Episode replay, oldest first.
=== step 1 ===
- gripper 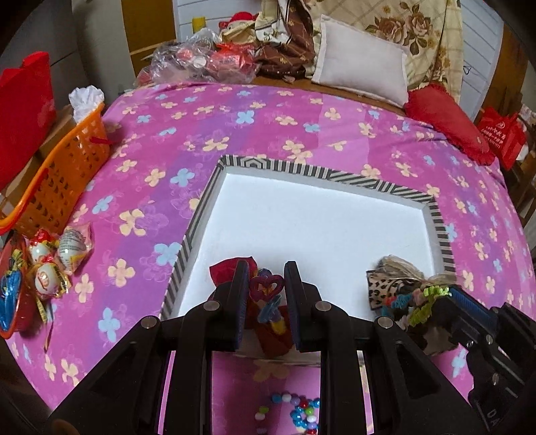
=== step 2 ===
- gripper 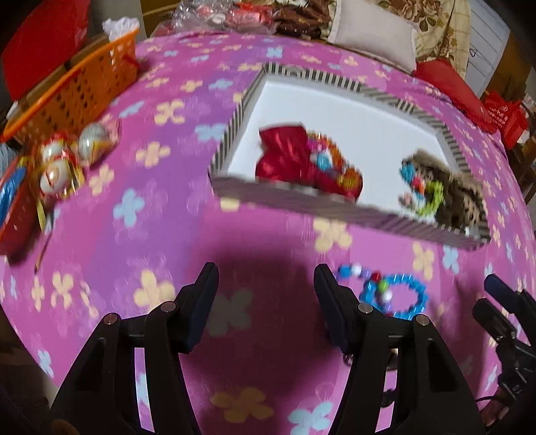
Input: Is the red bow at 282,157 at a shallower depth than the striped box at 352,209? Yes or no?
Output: No
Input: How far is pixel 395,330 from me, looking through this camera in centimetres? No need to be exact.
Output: 6 centimetres
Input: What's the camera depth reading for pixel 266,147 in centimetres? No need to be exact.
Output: 18 centimetres
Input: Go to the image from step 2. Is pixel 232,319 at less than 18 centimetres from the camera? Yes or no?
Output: Yes
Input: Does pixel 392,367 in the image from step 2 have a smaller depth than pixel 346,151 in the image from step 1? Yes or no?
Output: Yes
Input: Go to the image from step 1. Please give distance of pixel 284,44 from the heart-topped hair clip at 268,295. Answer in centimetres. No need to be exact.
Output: 80 centimetres
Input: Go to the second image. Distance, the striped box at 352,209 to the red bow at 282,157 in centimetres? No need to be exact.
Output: 8 centimetres
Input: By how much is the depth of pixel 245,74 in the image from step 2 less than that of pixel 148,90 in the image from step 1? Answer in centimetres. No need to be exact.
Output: 20 centimetres
